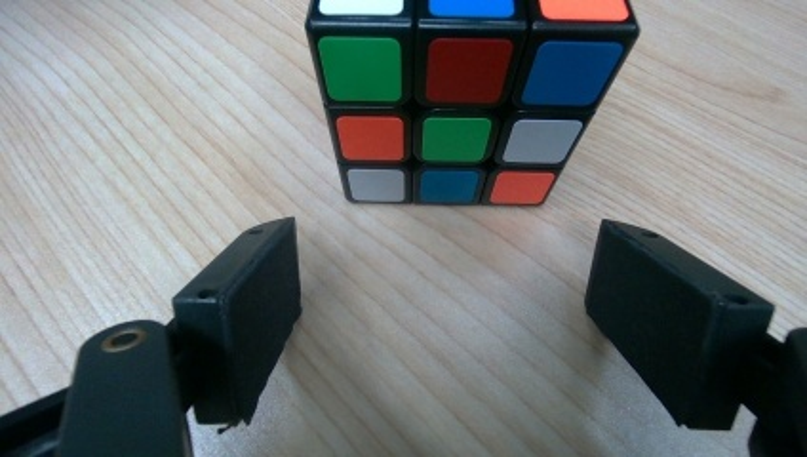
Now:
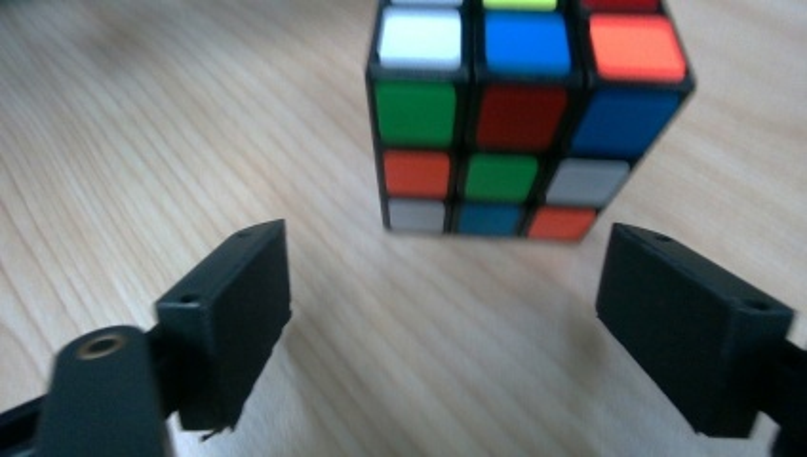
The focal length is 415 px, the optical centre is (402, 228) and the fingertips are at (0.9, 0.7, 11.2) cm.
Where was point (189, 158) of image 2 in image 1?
[143, 137]
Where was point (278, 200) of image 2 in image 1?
[238, 176]
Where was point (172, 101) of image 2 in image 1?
[124, 80]
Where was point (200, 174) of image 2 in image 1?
[155, 152]
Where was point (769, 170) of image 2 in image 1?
[721, 130]
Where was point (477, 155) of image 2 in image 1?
[429, 114]
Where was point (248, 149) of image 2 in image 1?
[205, 126]
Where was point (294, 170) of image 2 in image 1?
[252, 145]
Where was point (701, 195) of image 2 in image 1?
[657, 154]
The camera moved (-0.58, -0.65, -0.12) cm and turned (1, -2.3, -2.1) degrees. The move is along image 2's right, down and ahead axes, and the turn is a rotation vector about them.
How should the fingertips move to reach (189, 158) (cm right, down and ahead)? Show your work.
Same point in image 1: (143, 137)
Lens distortion: small
With the camera's turn undone = (143, 137) rotated by (-1, 2.3, 2.1) degrees = (170, 138)
Shift in y = 138 − 158 = -20 px
Pixels from centre = 138 − 228 = -90 px
Depth = (focal length × move down − pixels from centre × move ahead) ÷ shift = (415 × (-0.65) − (-90) × (-0.12)) ÷ (-20) = (-269.75 − 10.8) ÷ (-20) = -280.55 ÷ (-20) = 14.0 cm
Right of the camera = (x − centre x) × depth ÷ focal length = (189 − 402) × 14.0 ÷ 415 = -7.2 cm
Down from the camera = (y − centre y) × depth ÷ focal length = (158 − 228) × 14.0 ÷ 415 = -2.4 cm
From the fingertips = (right, down, depth) − fingertips = (-7.2, -2.4, 14.0) − (0.9, 0.7, 11.2) = (-8.1, -3.1, 2.8) cm
Between the fingers? no
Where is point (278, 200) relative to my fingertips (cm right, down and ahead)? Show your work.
Same point in image 1: (238, 176)
Lens distortion: small
With the camera's turn undone = (238, 176) rotated by (-1, 2.3, 2.1) degrees = (259, 178)
Shift in y = 178 − 200 = -22 px
Pixels from centre = 178 − 228 = -50 px
Depth = (focal length × move down − pixels from centre × move ahead) ÷ shift = (415 × (-0.65) − (-50) × (-0.12)) ÷ (-22) = (-269.75 − 6) ÷ (-22) = -275.75 ÷ (-22) = 12.5 cm
Right of the camera = (x − centre x) × depth ÷ focal length = (278 − 402) × 12.5 ÷ 415 = -3.7 cm
Down from the camera = (y − centre y) × depth ÷ focal length = (200 − 228) × 12.5 ÷ 415 = -0.8 cm
From the fingertips = (right, down, depth) − fingertips = (-3.7, -0.8, 12.5) − (0.9, 0.7, 11.2) = (-4.6, -1.5, 1.3) cm
Between the fingers? no
